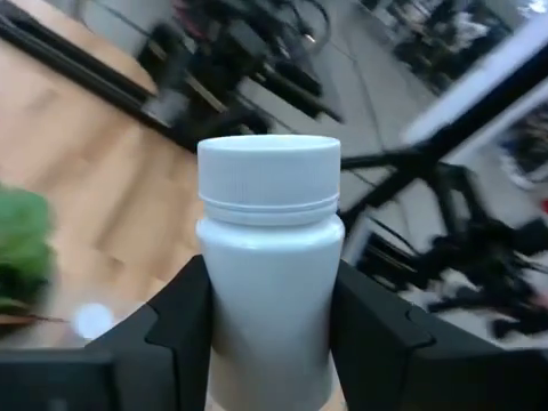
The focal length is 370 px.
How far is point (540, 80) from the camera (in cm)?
48.3
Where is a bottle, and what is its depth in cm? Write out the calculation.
Location: (270, 230)
Opposite edges: (209, 272), (336, 272)
Apparent size = 336 - 209 = 127 px
True size ~ 2.9 cm
Distance = focal length * true size / apparent size = 370 * 2.9 / 127 = 8.4 cm
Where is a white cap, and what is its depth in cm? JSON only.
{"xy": [267, 175], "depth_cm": 7.7}
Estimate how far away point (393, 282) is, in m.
0.918
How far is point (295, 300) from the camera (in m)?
0.083
